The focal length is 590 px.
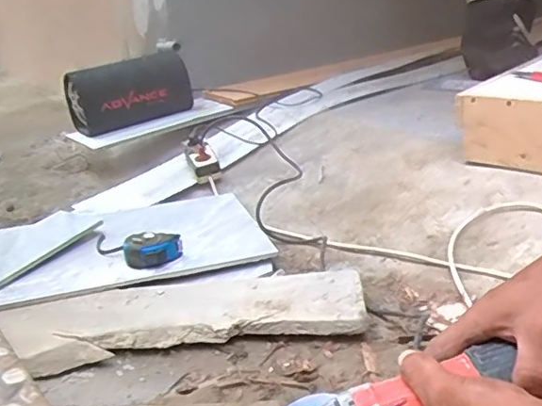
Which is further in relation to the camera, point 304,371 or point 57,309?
point 57,309

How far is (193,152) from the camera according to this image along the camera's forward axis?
1326 mm

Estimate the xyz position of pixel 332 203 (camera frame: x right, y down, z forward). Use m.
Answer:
(0.116, 0.000, 1.115)

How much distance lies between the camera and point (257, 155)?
1363mm

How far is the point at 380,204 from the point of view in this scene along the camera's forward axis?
1.055 meters

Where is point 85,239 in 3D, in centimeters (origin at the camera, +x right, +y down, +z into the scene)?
(-31.5, 6.2, 101.7)

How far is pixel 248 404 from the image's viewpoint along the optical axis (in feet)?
2.136

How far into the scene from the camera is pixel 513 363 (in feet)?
1.293

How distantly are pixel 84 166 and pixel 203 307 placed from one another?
912 mm

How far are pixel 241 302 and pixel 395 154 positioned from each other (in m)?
0.519

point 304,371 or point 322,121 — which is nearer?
point 304,371

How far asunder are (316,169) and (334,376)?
23.14 inches

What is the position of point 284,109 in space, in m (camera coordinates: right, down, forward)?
(0.034, -0.241, 1.527)

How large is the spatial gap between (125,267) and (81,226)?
283 mm

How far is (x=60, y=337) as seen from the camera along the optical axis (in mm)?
765

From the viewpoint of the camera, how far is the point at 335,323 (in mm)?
748

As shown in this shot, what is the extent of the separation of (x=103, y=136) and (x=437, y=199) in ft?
2.741

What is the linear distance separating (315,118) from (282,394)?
3.007 feet

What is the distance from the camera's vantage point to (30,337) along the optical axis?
76.8cm

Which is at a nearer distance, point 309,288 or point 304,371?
point 304,371

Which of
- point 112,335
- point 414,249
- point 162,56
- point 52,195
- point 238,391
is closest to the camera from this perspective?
point 238,391

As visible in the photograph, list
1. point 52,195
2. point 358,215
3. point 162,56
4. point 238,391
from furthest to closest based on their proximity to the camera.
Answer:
1. point 162,56
2. point 52,195
3. point 358,215
4. point 238,391

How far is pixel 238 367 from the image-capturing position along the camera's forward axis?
733 mm
